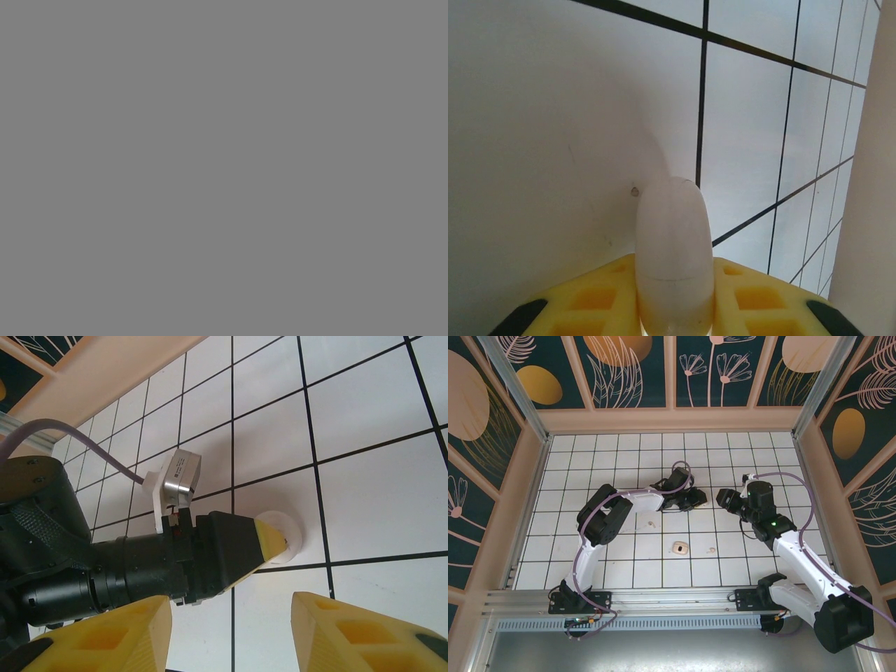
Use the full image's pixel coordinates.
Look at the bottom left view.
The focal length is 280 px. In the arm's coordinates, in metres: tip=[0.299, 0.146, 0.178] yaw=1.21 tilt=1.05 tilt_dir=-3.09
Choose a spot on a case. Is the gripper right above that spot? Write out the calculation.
Case: at (293, 533)
Going straight down, the gripper lands at: (353, 626)
Error right in the image ≈ -0.032 m
Error up in the image ≈ 0.080 m
Image right, in the arm's axes = (cos(yaw), sin(yaw)) = (cos(1.21), sin(1.21)) = (0.353, 0.936)
Image up, in the arm's axes = (-sin(yaw), cos(yaw)) = (-0.936, 0.353)
Move = error right * image right + error up * image up = -0.032 * (0.353, 0.936) + 0.080 * (-0.936, 0.353) = (-0.086, -0.002) m
New position = tip + move = (0.299, 0.146) + (-0.086, -0.002) = (0.213, 0.144) m
Length of the move = sqrt((-0.086)^2 + (-0.002)^2) = 0.086 m
Lined up (within 0.02 m)? 0.086 >= 0.02, so no
